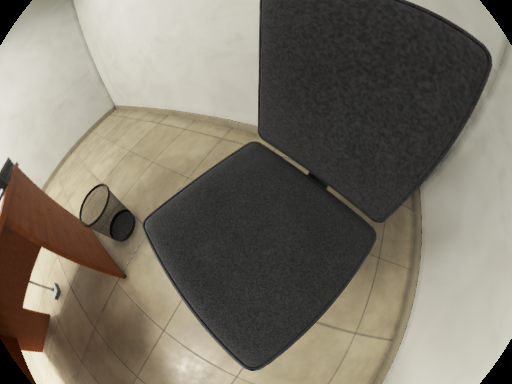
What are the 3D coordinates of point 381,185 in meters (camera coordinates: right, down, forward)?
(0.244, -0.013, 0.286)

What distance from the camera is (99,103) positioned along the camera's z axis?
5.413ft

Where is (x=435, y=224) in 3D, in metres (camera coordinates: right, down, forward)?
(0.946, 0.171, 0.582)

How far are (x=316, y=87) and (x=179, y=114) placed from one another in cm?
154.8

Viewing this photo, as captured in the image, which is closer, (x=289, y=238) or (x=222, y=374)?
(x=289, y=238)

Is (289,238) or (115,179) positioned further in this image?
(115,179)

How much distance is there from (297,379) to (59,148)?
10.869 ft

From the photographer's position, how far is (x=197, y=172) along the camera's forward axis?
1.09m

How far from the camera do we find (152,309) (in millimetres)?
641

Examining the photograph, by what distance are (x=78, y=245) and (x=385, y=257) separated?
1.55m

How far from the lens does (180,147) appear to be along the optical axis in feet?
4.06

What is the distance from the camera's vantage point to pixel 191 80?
108.3 cm

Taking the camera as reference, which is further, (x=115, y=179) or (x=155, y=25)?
(x=115, y=179)

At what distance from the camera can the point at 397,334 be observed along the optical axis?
0.46 m

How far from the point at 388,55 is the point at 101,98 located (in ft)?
10.20

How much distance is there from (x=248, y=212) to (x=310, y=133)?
0.733ft

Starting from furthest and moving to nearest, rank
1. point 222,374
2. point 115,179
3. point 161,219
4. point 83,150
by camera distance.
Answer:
point 83,150 > point 115,179 > point 222,374 > point 161,219

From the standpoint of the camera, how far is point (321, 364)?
0.48 m

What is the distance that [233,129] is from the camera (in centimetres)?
130.4

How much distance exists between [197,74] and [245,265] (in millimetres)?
1255

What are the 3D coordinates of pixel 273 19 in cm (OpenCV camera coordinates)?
(3.4, -33.5, 22.8)

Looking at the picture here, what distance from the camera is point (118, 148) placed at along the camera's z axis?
135.0 cm

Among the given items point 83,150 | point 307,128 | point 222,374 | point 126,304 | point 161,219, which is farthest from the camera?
point 83,150
